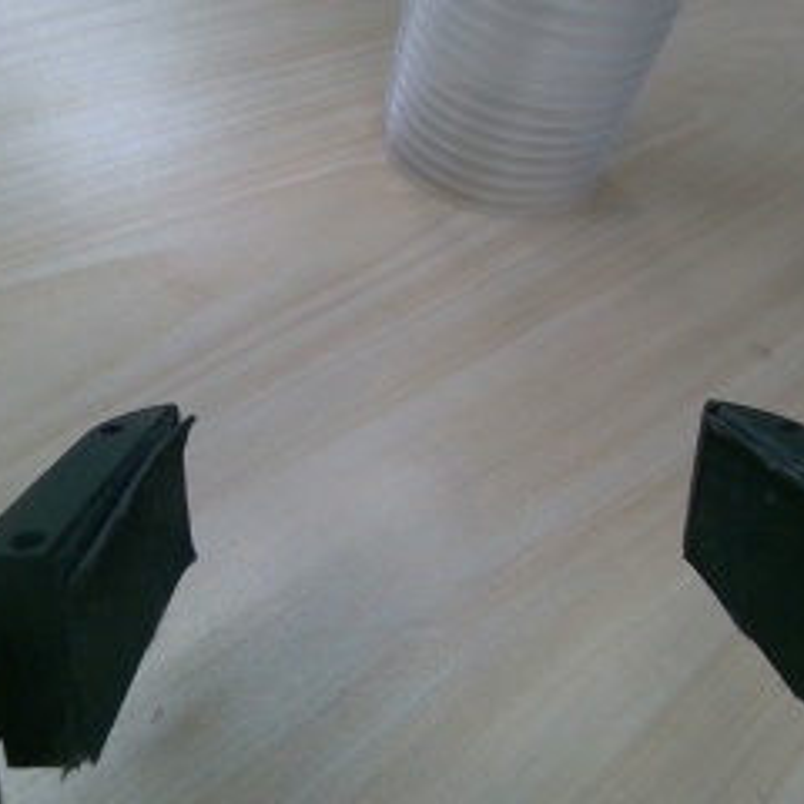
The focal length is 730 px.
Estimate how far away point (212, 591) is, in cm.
13.8
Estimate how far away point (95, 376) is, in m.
0.161
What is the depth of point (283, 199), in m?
0.203
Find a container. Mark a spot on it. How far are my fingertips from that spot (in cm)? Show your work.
Where the fingertips would meet: at (430, 450), depth ≈ 11.4 cm
Container: at (527, 102), depth ≈ 18.7 cm
Ahead = object depth - fingertip depth = 18.7 - 11.4 = 7.3 cm
Right of the fingertips ≈ 3.1 cm
Down from the fingertips ≈ -8.5 cm
Total distance = sqrt(ahead^2 + right^2 + down^2) = sqrt(7.3^2 + 3.1^2 + (-8.5)^2) = 11.6 cm
